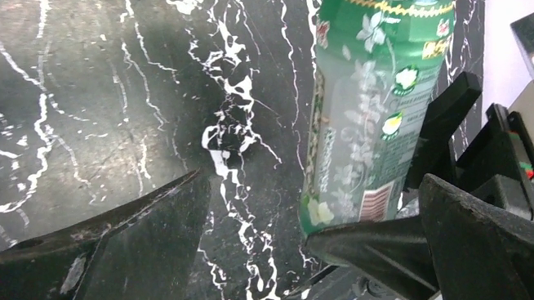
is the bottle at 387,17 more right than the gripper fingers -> Yes
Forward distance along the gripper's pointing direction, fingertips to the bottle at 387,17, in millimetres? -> Approximately 44 mm
